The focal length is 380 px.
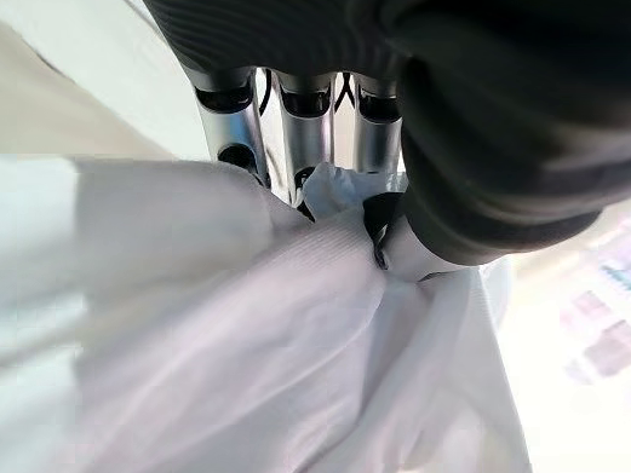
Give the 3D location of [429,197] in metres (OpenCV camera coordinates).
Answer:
(0.020, -0.007, 0.063)

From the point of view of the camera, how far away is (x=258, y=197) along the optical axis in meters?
0.10

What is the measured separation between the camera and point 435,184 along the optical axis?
0.06m

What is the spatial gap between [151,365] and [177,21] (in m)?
0.07

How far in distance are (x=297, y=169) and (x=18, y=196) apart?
7.8 cm

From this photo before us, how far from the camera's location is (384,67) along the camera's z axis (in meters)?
0.07

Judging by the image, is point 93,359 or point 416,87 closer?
point 416,87

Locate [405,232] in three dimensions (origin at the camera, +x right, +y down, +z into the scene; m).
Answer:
(0.021, -0.001, 0.085)

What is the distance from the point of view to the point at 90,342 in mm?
90

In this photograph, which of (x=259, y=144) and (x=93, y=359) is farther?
(x=259, y=144)

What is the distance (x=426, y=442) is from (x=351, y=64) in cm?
10.1

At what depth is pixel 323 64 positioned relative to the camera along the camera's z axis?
6.8 centimetres

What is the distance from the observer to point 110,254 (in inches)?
4.06

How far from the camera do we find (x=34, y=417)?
0.261ft

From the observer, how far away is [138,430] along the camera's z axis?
83mm

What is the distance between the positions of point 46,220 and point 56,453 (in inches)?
2.36
